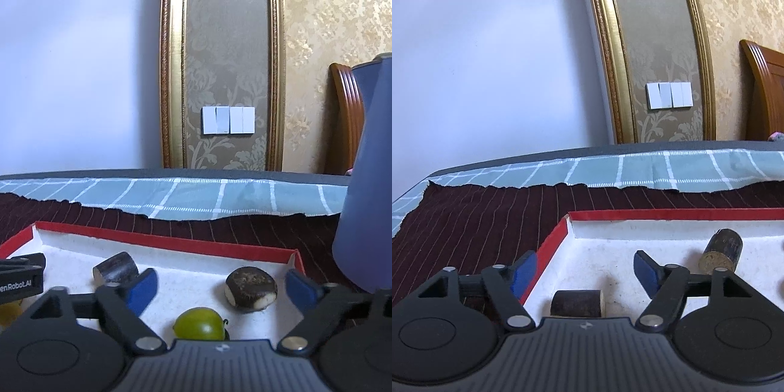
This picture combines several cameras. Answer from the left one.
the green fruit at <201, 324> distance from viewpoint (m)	0.15
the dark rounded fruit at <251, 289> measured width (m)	0.04
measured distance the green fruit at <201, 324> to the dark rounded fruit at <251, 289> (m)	0.06
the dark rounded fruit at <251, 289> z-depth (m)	0.19
